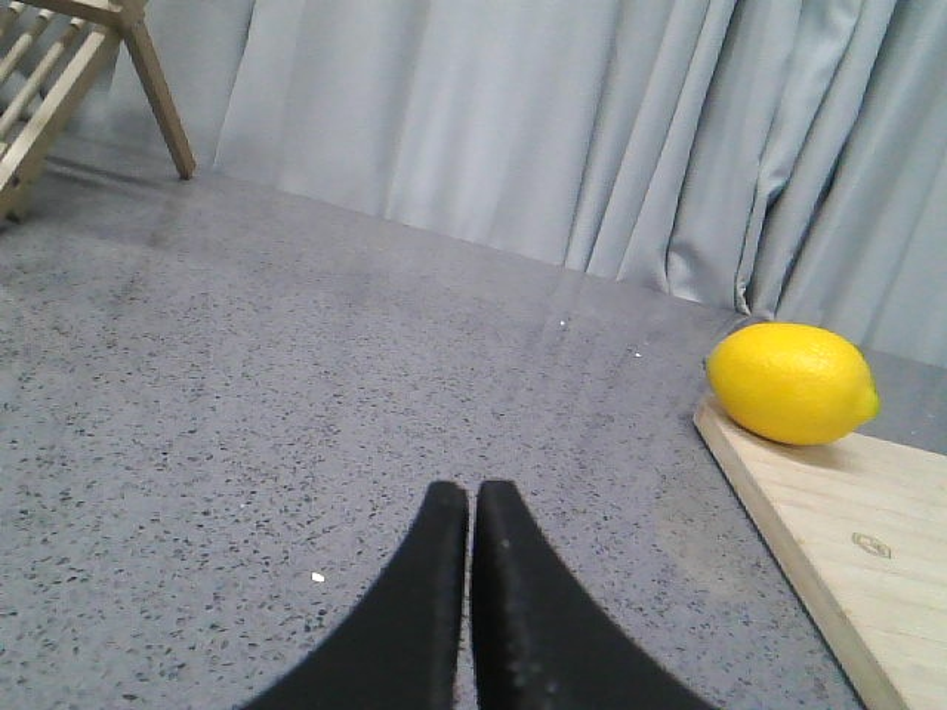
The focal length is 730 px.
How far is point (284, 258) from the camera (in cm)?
56.6
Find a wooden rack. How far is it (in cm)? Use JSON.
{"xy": [74, 61], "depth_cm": 49.8}
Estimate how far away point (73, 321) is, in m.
0.376
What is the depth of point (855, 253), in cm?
79.0
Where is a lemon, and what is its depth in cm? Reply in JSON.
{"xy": [792, 382], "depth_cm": 38.8}
